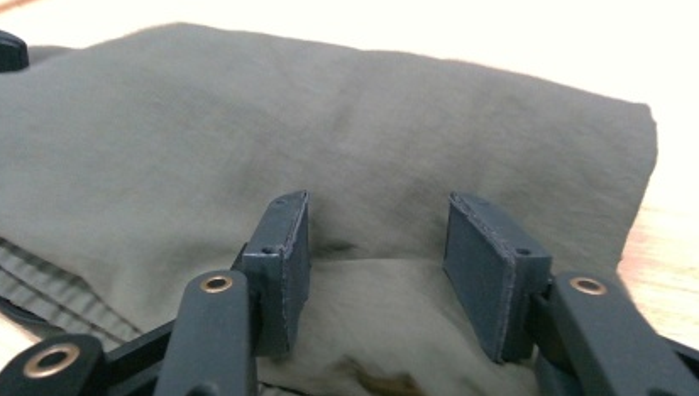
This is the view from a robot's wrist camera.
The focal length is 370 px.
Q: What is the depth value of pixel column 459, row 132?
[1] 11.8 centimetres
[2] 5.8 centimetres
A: 1
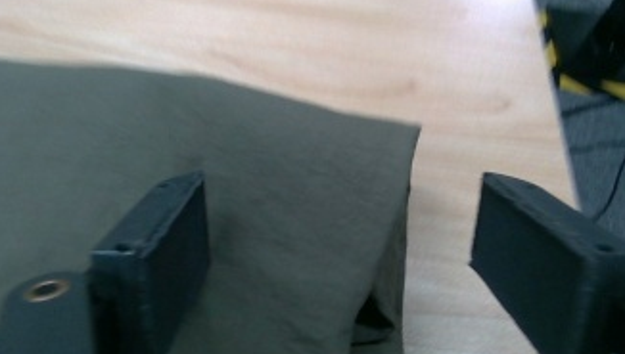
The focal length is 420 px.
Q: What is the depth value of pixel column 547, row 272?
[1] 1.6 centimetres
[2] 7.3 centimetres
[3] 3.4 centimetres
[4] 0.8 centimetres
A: 2
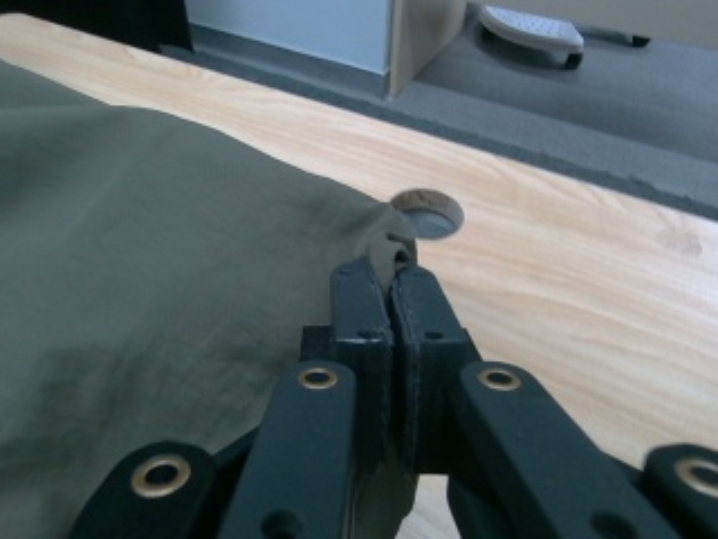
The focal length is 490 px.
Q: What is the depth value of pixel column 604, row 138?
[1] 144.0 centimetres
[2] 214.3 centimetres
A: 1
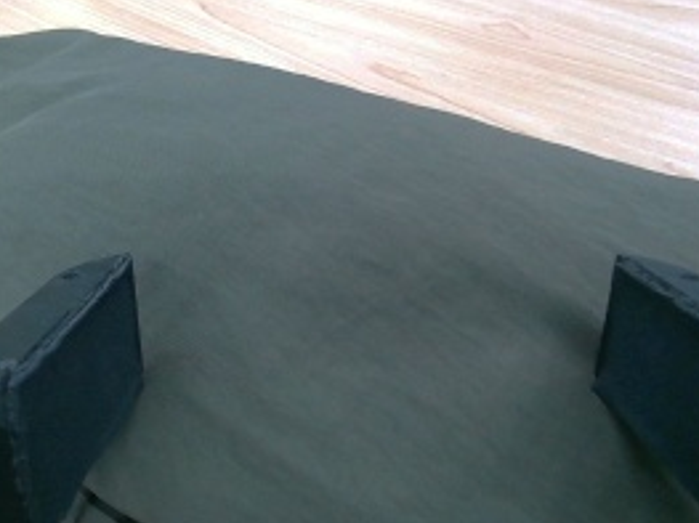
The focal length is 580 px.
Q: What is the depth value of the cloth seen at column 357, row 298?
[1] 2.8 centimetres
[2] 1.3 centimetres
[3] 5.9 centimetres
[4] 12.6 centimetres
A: 4
